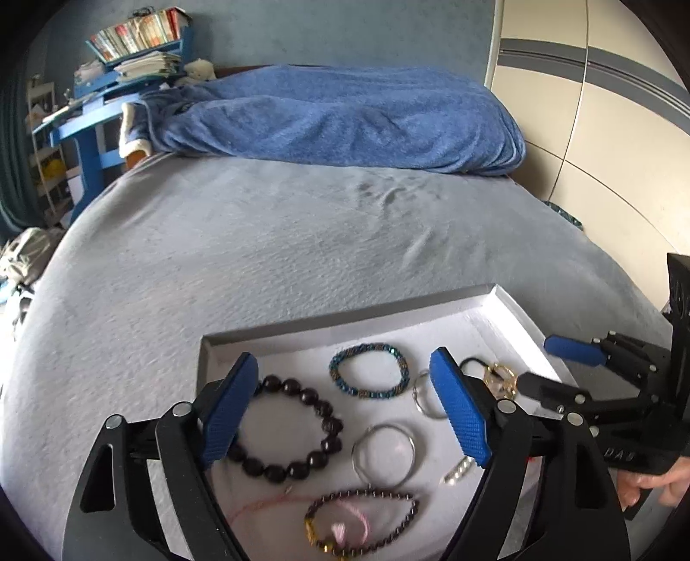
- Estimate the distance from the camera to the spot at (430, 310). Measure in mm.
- 242 millimetres
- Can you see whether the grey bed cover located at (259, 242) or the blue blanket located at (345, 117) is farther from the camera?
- the blue blanket
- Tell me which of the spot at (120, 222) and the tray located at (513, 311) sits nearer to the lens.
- the tray located at (513, 311)
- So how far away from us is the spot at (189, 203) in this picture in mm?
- 408 millimetres
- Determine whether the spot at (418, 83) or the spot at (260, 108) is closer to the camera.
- the spot at (260, 108)
